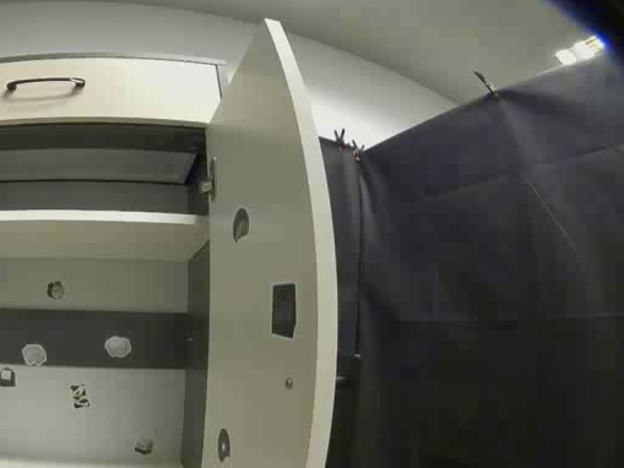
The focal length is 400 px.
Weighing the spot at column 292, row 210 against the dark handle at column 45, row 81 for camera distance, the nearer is the spot at column 292, row 210.
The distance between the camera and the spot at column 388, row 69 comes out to 2.073 m.
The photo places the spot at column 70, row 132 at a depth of 0.486 m.
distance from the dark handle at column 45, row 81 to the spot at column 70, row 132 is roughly 0.105 m
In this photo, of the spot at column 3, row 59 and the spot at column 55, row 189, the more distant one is the spot at column 55, row 189.
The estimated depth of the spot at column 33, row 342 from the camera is 0.553 m.
